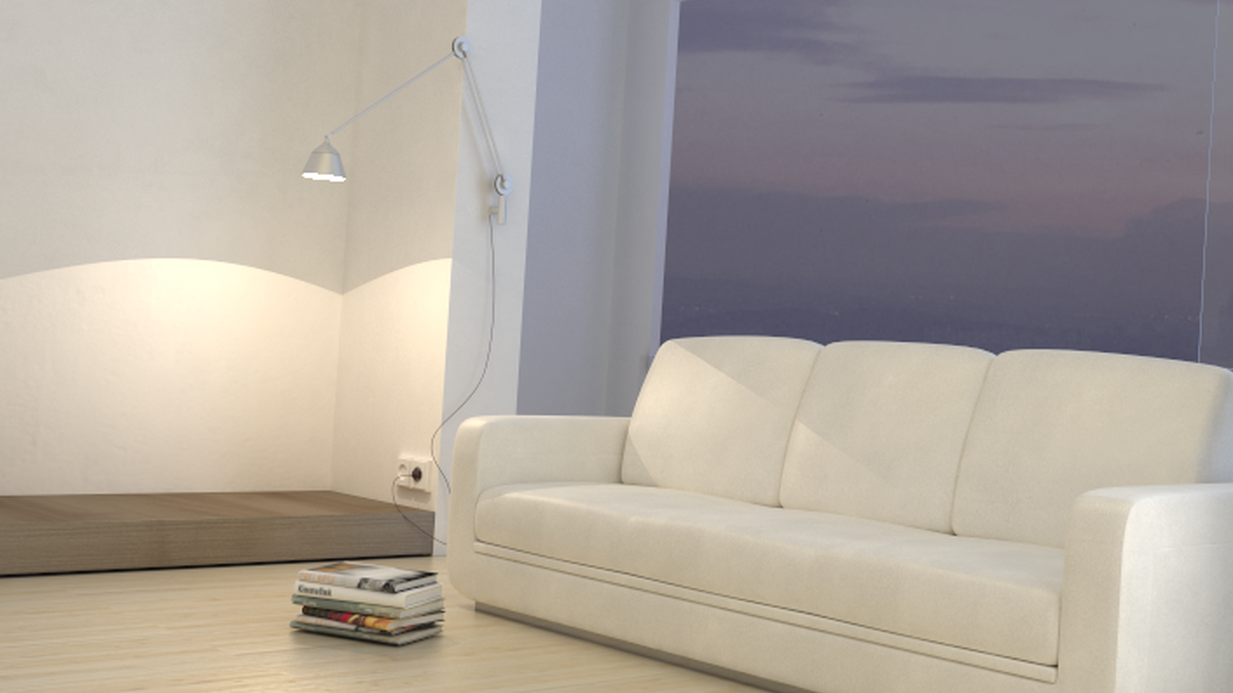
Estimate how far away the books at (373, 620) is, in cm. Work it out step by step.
Endpoints: (302, 614), (444, 618)
Actual size: about 37.4 cm
Apparent size = sqrt((444 - 302)^2 + (618 - 614)^2) = 142 px
Focal length: about 1550 px
Distance from the camera = focal length * actual size / apparent size = 1550 * 37.4 / 142 = 408.2 cm
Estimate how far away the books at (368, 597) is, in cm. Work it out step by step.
Endpoints: (293, 596), (443, 597)
Actual size: about 39.8 cm
Apparent size = sqrt((443 - 293)^2 + (597 - 596)^2) = 150 px
Distance from the camera = focal length * actual size / apparent size = 1550 * 39.8 / 150 = 411.3 cm
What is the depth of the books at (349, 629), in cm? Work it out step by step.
Endpoints: (290, 623), (436, 629)
Actual size: about 38.7 cm
Apparent size = sqrt((436 - 290)^2 + (629 - 623)^2) = 146 px
Distance from the camera = focal length * actual size / apparent size = 1550 * 38.7 / 146 = 410.9 cm
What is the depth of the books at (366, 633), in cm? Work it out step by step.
Endpoints: (289, 624), (440, 632)
Actual size: about 40.0 cm
Apparent size = sqrt((440 - 289)^2 + (632 - 624)^2) = 151 px
Distance from the camera = focal length * actual size / apparent size = 1550 * 40.0 / 151 = 410.6 cm
